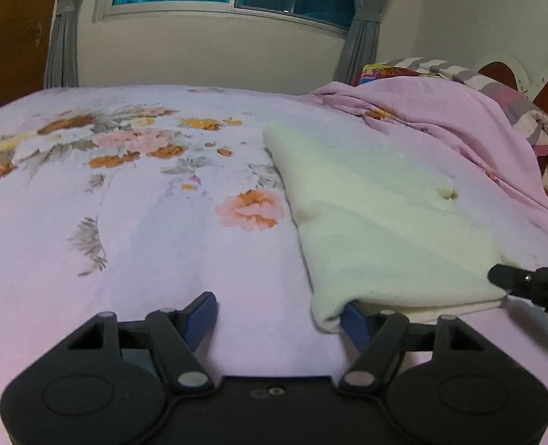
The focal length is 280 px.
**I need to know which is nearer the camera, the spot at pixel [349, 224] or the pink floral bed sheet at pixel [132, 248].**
the pink floral bed sheet at pixel [132, 248]

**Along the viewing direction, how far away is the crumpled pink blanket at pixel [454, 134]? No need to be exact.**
about 53 cm

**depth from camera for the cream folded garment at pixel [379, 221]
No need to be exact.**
about 20 cm

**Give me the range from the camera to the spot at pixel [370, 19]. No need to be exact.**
about 127 cm

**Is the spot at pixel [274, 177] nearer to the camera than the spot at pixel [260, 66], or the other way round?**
the spot at pixel [274, 177]

